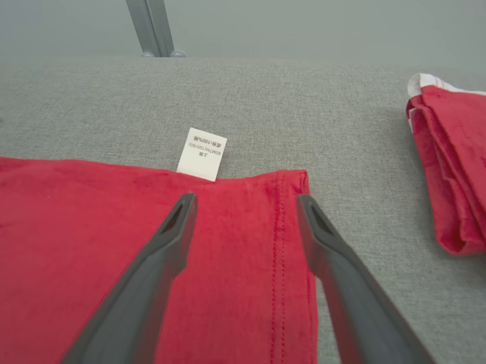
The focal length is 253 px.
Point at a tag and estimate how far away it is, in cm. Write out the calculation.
Pixel: (202, 153)
Edge pixels: (195, 176), (208, 132)
Size in the image = sqrt((208 - 195)**2 + (176 - 132)**2) = 46 px
Actual size ~ 3.0 cm
Distance from the camera = focal length * actual size / size in the image = 253 * 3.0 / 46 = 16.5 cm
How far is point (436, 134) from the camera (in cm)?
15.4
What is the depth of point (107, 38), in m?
0.56
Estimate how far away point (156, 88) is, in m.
0.24
